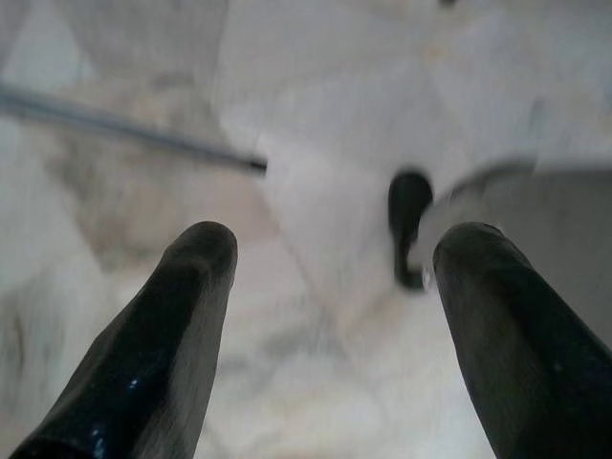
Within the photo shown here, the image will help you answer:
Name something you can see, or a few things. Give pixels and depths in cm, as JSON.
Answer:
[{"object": "marble floor", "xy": [316, 143], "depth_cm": 58.8}]

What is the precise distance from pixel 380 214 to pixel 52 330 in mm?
581

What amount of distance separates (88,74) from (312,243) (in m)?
0.44

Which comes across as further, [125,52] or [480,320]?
[125,52]

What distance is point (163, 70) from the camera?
0.59 meters

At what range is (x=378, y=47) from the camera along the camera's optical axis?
57.1cm

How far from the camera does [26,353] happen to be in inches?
25.89

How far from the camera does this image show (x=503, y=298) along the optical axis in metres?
0.07

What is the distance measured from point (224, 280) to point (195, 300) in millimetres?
24

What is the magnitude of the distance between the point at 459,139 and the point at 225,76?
0.37 meters

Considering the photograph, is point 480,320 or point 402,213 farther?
point 402,213

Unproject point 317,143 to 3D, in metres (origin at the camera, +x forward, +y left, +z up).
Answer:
(0.588, -0.015, 0.131)

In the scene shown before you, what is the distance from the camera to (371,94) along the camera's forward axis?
577mm

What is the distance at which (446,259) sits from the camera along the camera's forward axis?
9.6 centimetres

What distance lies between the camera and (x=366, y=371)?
0.61 meters

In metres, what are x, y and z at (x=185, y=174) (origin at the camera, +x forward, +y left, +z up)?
(0.602, 0.190, 0.087)

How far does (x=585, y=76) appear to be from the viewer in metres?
0.56

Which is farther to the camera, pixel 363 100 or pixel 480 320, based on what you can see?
pixel 363 100
